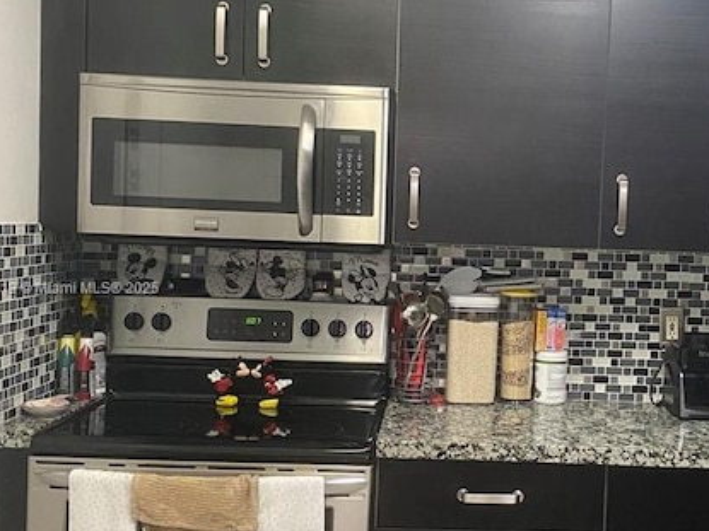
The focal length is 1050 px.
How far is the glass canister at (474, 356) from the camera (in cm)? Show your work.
Endpoints: (474, 293), (470, 406)
True size ≈ 30.5 cm
Apparent size = √((474 − 470)² + (406 − 293)²) = 113 px
Distance from the camera = focal length × true size ÷ apparent size = 1050 × 30.5 ÷ 113 = 283.4 cm
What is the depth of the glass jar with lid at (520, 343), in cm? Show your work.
Endpoints: (518, 285), (515, 403)
True size ≈ 32.3 cm
Apparent size = √((518 − 515)² + (403 − 285)²) = 118 px
Distance from the camera = focal length × true size ÷ apparent size = 1050 × 32.3 ÷ 118 = 287.4 cm
